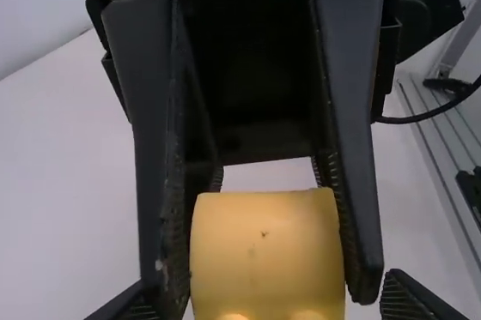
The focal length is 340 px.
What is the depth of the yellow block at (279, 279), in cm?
7.1
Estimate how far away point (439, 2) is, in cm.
18.8
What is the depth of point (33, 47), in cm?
53.6
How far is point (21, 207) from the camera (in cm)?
32.8
